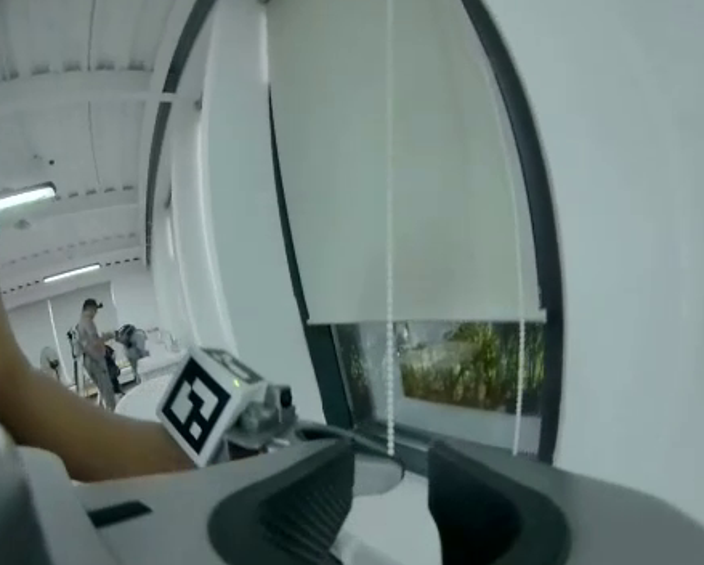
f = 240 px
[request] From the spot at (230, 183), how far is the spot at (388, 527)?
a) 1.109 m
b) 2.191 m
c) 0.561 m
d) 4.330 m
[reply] a
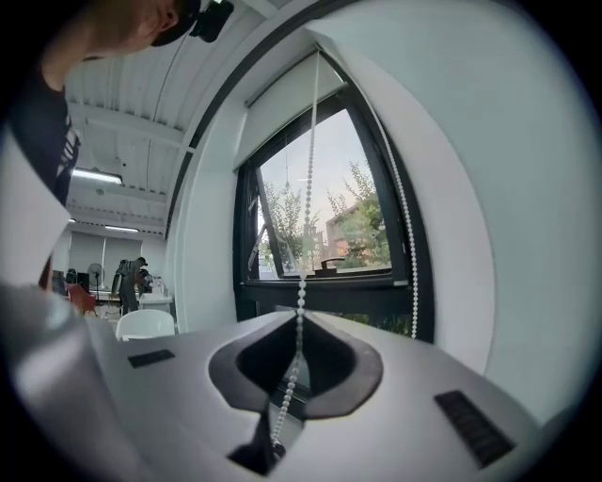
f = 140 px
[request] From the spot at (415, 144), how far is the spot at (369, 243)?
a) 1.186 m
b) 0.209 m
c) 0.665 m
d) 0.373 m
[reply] d
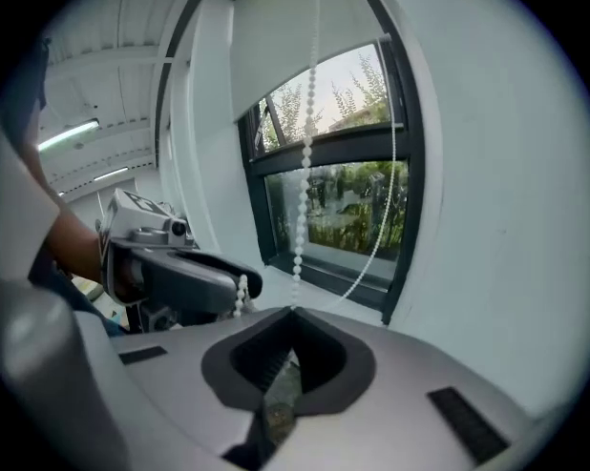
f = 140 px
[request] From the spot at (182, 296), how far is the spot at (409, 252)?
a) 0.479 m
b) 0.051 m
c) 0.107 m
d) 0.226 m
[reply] a
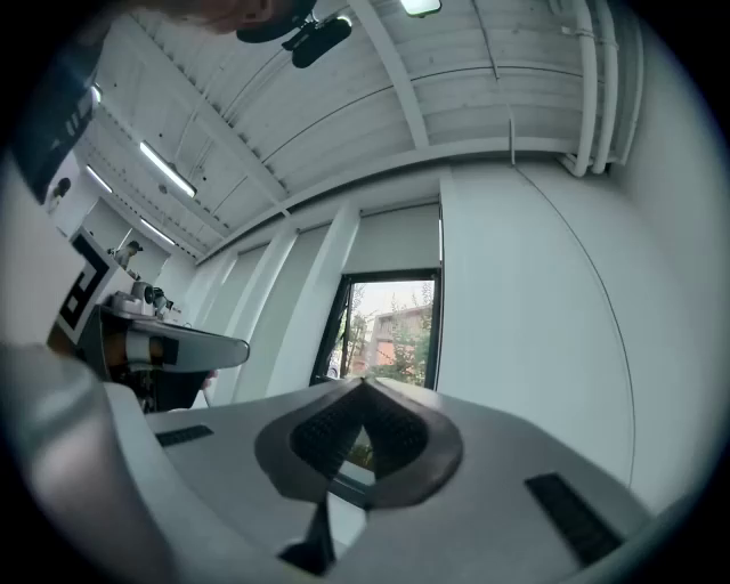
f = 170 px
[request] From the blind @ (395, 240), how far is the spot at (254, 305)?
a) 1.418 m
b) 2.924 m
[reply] a
